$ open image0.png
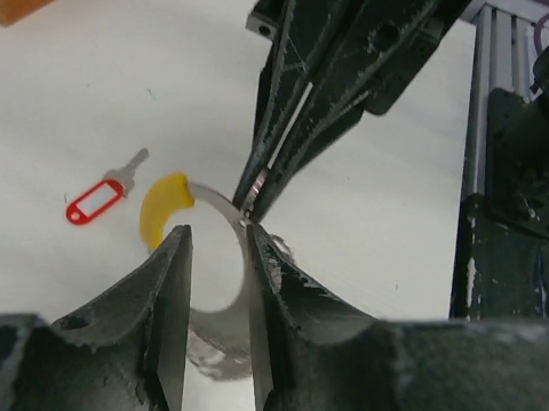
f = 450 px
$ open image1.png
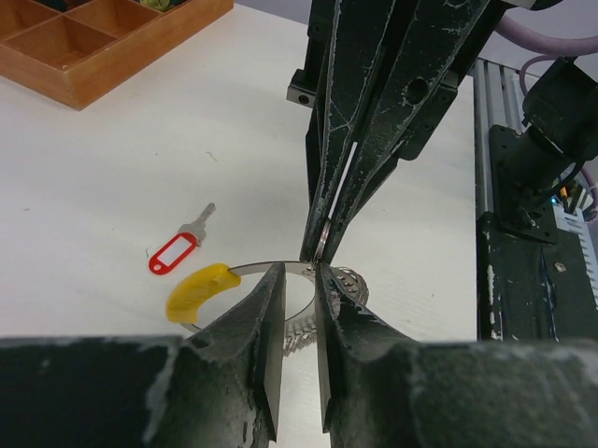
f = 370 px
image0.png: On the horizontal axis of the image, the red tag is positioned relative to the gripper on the left.
